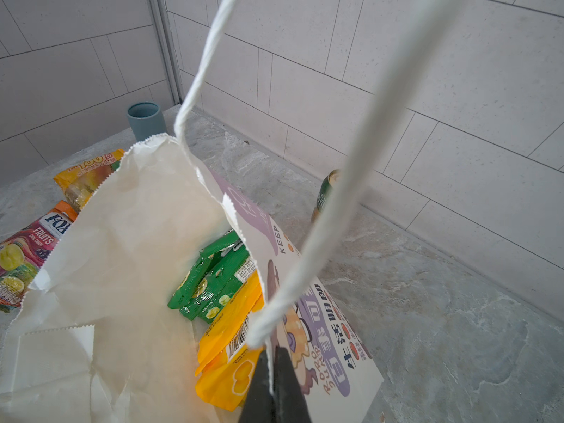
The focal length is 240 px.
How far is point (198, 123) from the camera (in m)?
0.660
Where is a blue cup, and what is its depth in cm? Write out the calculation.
Position in the image: (145, 116)
Edges: (130, 125), (162, 114)
Size in the image = √((162 − 130)² + (125 − 114)²) = 34 px
Real size ≈ 7.4 cm
Depth = focal length × real size / size in the image = 240 × 7.4 / 34 = 52.2 cm
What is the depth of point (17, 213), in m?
0.450
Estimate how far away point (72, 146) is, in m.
0.603
